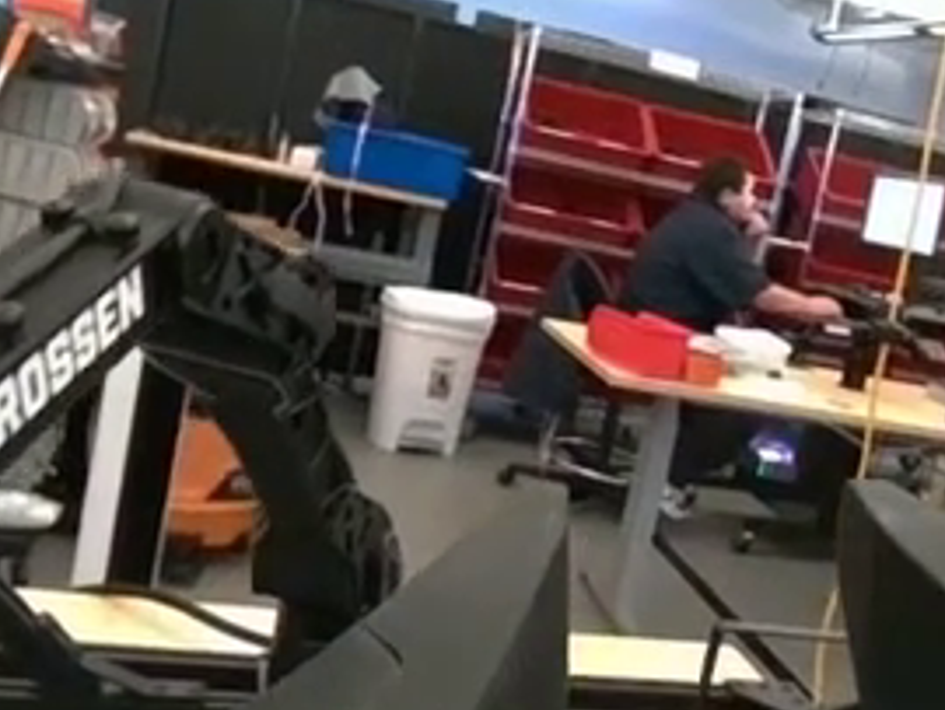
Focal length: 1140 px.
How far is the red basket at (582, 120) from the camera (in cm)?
430.0
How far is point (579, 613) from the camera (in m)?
2.975
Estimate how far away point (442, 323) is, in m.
3.886
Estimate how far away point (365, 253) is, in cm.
404.2
